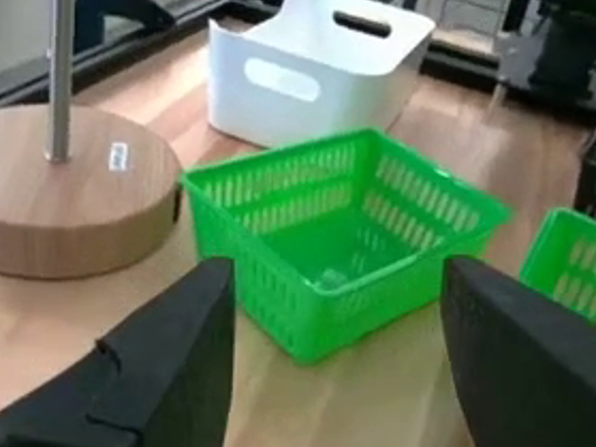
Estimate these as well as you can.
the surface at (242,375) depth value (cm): 33.3
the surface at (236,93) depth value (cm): 50.3
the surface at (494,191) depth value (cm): 53.9
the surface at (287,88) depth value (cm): 48.6
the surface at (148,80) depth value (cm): 59.2
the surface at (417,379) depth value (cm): 35.2
